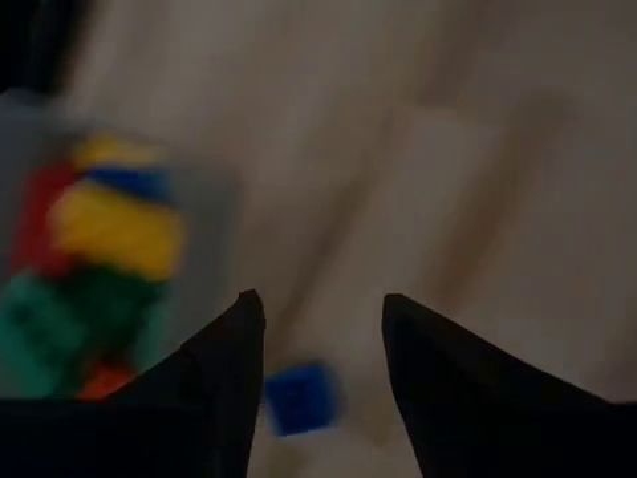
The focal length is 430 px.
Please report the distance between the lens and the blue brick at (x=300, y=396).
It's 0.230 m away.
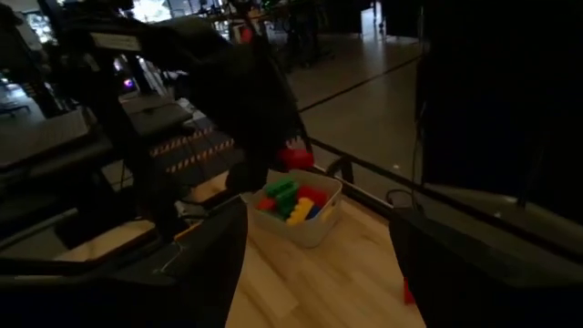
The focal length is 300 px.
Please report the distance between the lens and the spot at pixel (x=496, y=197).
It's 1.743 m away.
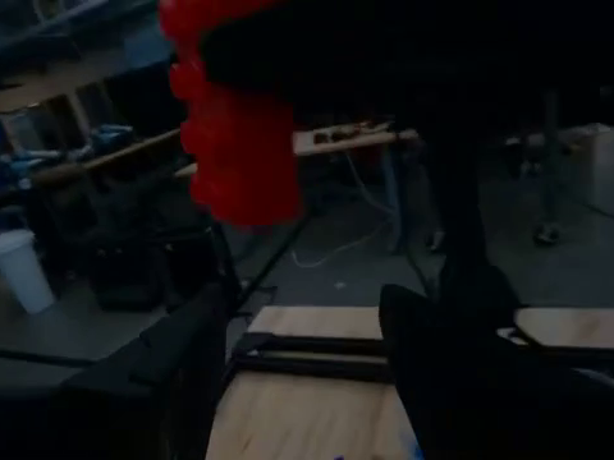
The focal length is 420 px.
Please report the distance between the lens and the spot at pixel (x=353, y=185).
It's 3.753 m away.
